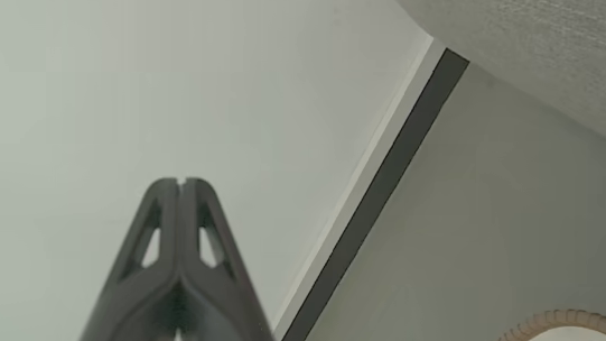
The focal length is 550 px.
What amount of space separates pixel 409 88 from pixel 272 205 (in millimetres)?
240

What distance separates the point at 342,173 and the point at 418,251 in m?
0.145

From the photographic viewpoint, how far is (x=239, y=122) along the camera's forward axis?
701 millimetres

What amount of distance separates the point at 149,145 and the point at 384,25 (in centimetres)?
33.0

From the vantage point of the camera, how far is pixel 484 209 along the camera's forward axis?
704 mm

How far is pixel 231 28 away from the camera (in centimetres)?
64.1

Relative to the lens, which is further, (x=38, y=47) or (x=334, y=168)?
(x=334, y=168)

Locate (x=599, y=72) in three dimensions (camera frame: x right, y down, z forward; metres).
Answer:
(0.115, -0.039, 0.240)

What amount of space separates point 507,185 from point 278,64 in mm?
301

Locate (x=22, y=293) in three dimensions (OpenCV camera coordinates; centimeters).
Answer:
(-39.6, 17.6, 71.3)

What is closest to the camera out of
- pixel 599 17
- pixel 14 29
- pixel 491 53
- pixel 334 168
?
pixel 599 17

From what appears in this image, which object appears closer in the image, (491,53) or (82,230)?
(491,53)

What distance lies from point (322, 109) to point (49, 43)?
0.351 metres

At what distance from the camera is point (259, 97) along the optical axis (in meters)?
0.694

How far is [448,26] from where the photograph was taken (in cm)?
34.6

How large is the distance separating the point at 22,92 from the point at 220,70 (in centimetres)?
23.9

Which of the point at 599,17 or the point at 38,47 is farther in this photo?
the point at 38,47

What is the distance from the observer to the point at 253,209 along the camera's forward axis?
768 millimetres

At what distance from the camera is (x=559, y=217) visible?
614 mm

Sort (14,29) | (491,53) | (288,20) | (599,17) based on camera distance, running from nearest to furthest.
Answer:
1. (599,17)
2. (491,53)
3. (14,29)
4. (288,20)

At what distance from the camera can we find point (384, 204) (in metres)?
0.826

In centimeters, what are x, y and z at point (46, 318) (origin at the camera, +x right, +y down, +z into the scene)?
(-37.5, 21.8, 74.4)

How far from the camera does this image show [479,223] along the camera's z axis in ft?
2.308
